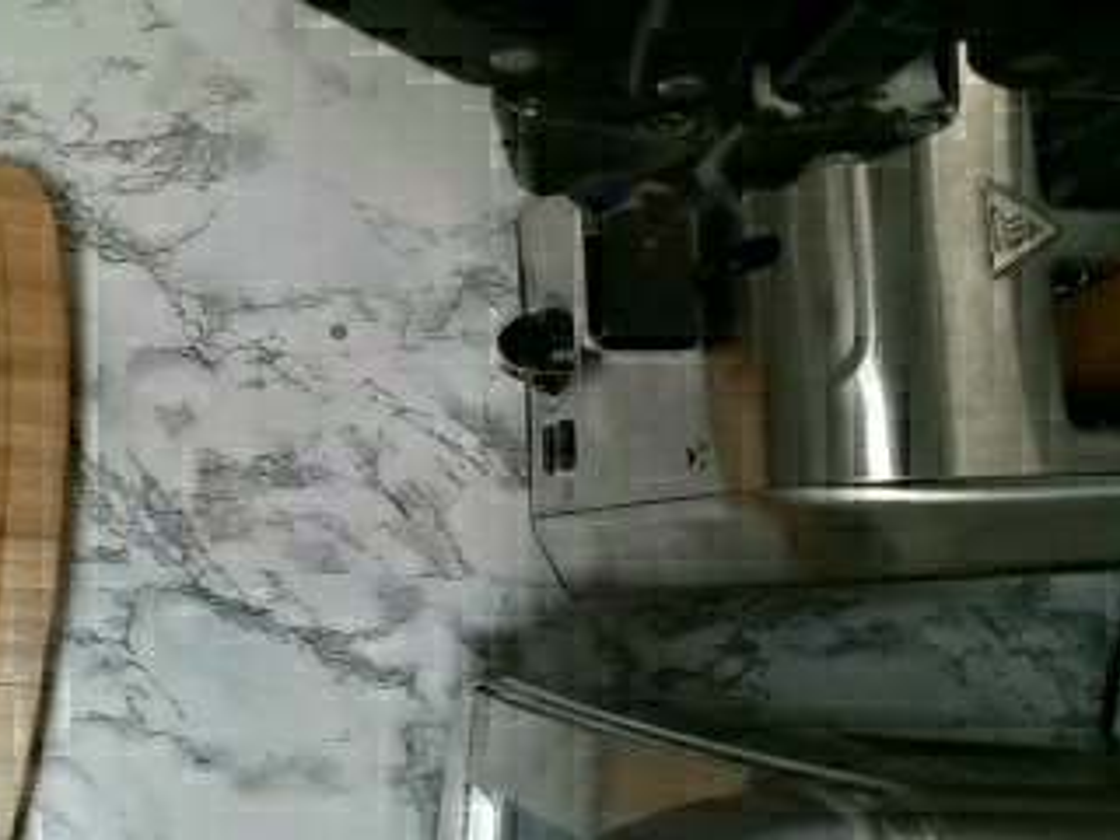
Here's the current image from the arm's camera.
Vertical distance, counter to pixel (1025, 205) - 18.8cm
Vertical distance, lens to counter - 38.1cm
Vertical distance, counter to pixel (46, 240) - 1.8cm
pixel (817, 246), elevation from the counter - 17.7cm
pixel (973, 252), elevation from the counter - 18.6cm
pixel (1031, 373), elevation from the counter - 18.5cm
